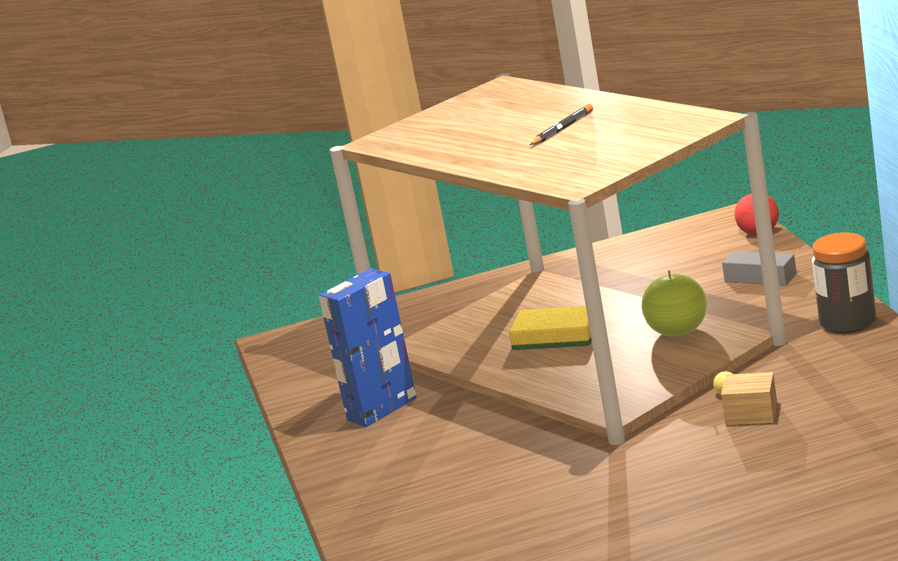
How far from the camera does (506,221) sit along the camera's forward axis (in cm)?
537.1

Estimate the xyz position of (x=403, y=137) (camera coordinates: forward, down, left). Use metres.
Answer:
(2.479, -0.182, 0.058)

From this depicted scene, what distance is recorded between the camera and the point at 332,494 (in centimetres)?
228.0

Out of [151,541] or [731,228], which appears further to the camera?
[151,541]

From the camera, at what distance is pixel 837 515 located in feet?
6.68

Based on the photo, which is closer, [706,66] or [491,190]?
[491,190]

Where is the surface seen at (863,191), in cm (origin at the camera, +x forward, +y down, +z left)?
(510.7, -23.4, -108.3)

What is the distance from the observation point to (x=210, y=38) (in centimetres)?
644.0

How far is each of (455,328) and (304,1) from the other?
3781mm

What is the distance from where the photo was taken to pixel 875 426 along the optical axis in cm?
219.5

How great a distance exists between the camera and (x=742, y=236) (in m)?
2.76

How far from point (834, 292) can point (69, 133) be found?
4803 millimetres

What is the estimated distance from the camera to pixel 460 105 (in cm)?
255.6

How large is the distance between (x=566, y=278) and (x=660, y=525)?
682 millimetres

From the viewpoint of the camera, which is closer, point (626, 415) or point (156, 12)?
point (626, 415)

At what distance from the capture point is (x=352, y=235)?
252.3 cm

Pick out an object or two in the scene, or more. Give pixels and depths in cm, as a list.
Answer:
- pencil (563, 124): 238.8 cm
- jar (843, 282): 238.9 cm

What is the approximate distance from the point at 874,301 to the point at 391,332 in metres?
0.60
